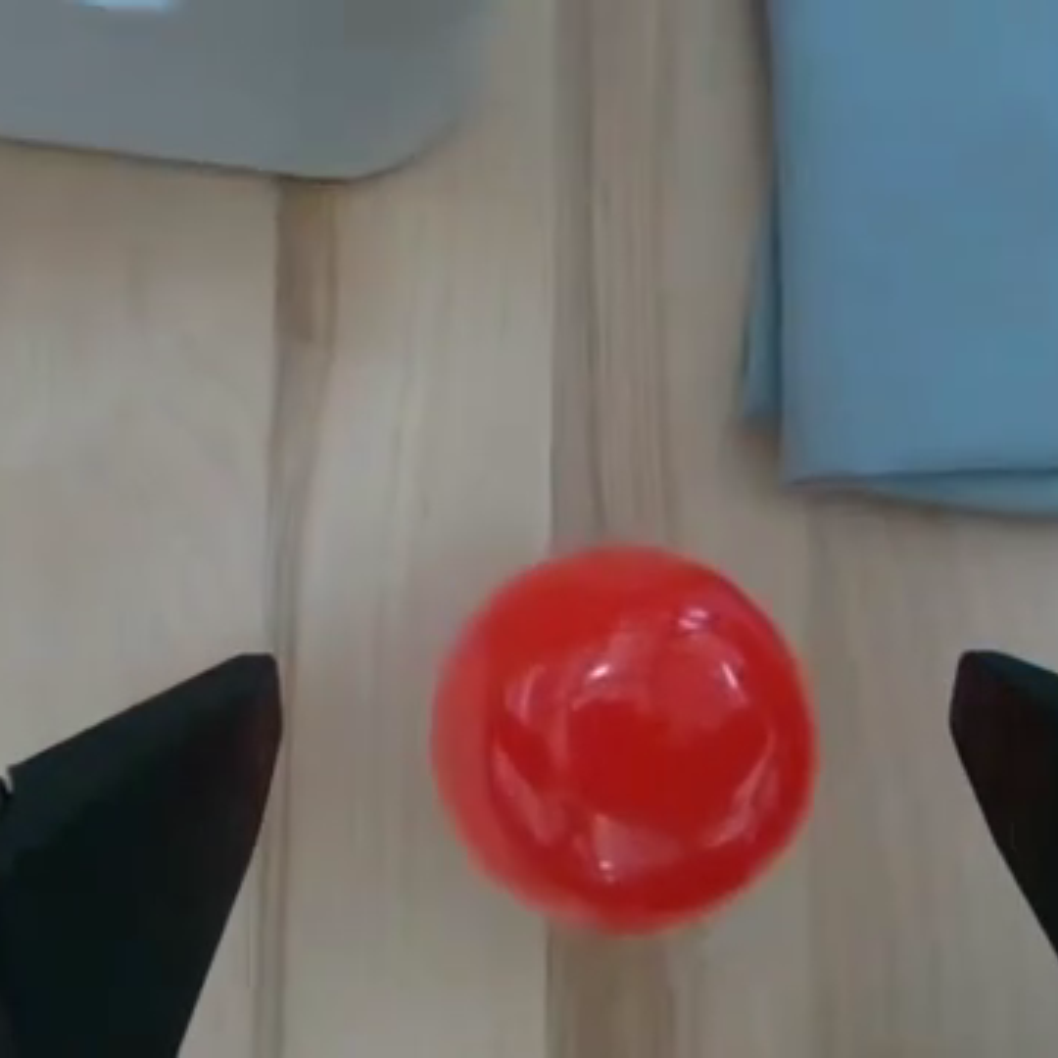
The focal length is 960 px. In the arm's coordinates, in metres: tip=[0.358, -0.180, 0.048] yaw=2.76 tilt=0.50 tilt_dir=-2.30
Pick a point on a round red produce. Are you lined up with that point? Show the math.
Round red produce: pixel (618, 730)
Spot straight below the gripper: (592, 696)
Offset right in the picture ~ 0.004 m
Offset up in the picture ~ -0.005 m
Picture right, in the arm's axes = (cos(yaw), sin(yaw)) = (cos(2.76), sin(2.76)) = (-0.928, 0.372)
Picture up, in the arm's axes = (-sin(yaw), cos(yaw)) = (-0.372, -0.928)
Move = offset right * picture right + offset up * picture up = 0.004 * (-0.928, 0.372) + (-0.005) * (-0.372, -0.928) = (-0.002, 0.006) m
Goal = tip + move = (0.358, -0.180) + (-0.002, 0.006) = (0.356, -0.174) m
Distance to move = sqrt((-0.002)**2 + 0.006**2) = 0.006 m
Lined up (within 0.02 m)? 0.006 < 0.02, so yes
